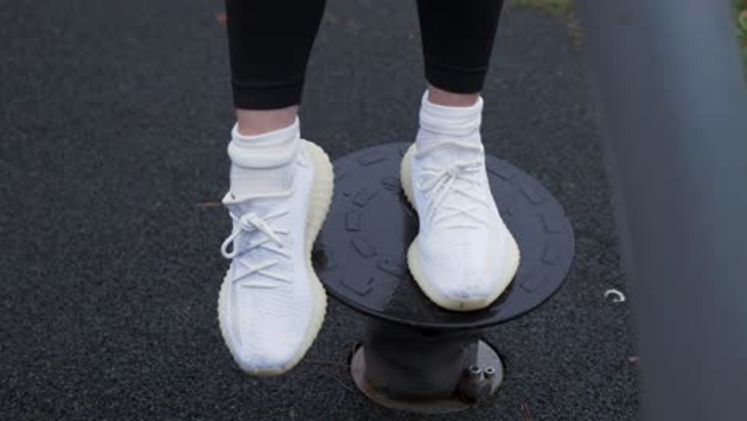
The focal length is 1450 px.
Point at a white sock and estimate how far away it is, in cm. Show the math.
Position in the image: (264, 161)
Edges: (230, 188), (299, 131)
Size in pixels = √((299 − 230)² + (188 − 131)²) = 89 px
Real size ≈ 8.1 cm
Distance from the camera = focal length × real size / size in pixels = 1450 × 8.1 / 89 = 132.0 cm
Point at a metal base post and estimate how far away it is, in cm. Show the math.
Position in the image: (425, 369)
Edges: (351, 362), (501, 375)
Size in pixels = √((501 − 351)² + (375 − 362)²) = 151 px
Real size ≈ 16.6 cm
Distance from the camera = focal length × real size / size in pixels = 1450 × 16.6 / 151 = 159.4 cm
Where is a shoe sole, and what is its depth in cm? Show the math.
Position in the image: (313, 279)
Edges: (270, 375), (326, 153)
Size in pixels = √((326 − 270)² + (375 − 153)²) = 229 px
Real size ≈ 22.5 cm
Distance from the camera = focal length × real size / size in pixels = 1450 × 22.5 / 229 = 142.5 cm
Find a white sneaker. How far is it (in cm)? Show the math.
Position in the image: (275, 270)
Edges: (254, 373), (302, 141)
Size in pixels = √((302 − 254)² + (373 − 141)²) = 237 px
Real size ≈ 21.9 cm
Distance from the camera = focal length × real size / size in pixels = 1450 × 21.9 / 237 = 134.0 cm
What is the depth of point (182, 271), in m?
1.831
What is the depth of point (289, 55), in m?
1.272
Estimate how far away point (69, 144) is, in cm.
209.0
